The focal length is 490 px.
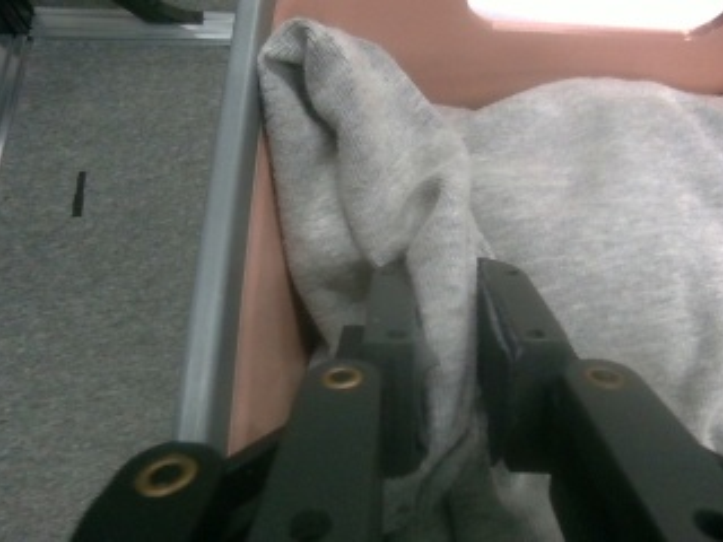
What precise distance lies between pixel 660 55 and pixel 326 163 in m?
0.130

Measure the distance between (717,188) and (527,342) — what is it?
0.094m

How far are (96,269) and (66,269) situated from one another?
4.8cm

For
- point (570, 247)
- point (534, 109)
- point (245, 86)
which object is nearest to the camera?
point (245, 86)

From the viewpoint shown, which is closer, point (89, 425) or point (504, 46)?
point (504, 46)

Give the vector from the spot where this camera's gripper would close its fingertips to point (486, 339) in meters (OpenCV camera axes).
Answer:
(0.001, 0.005, -0.034)

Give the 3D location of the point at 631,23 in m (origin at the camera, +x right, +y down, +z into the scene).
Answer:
(0.084, -0.077, 0.144)

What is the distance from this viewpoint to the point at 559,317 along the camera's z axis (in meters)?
0.110

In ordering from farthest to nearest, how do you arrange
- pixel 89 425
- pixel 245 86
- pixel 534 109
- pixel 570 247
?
pixel 89 425
pixel 534 109
pixel 570 247
pixel 245 86

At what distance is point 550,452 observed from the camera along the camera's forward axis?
7.2 centimetres

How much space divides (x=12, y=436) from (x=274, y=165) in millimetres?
875

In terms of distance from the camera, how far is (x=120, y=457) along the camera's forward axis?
74.9cm

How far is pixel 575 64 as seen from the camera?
15.3 cm

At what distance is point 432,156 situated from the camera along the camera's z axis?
0.302 feet

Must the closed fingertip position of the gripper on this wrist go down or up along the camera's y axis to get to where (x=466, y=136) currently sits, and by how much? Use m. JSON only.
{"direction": "up", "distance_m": 0.043}

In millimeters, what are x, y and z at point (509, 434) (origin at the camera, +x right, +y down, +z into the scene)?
(22, 25, 72)

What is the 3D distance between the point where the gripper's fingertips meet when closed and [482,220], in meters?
0.023

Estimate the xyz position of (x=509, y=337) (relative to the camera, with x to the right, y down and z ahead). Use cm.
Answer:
(2.2, 1.0, 7.1)

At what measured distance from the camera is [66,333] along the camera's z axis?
819mm

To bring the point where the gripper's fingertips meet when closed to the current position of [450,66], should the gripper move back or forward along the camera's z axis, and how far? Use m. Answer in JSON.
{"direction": "forward", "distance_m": 0.042}

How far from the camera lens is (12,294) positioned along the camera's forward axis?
0.842 meters

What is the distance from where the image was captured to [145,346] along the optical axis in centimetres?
81.1

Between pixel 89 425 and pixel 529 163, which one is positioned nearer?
pixel 529 163

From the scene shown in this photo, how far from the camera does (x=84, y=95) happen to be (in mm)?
1001

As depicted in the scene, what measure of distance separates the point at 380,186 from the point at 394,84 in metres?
0.026
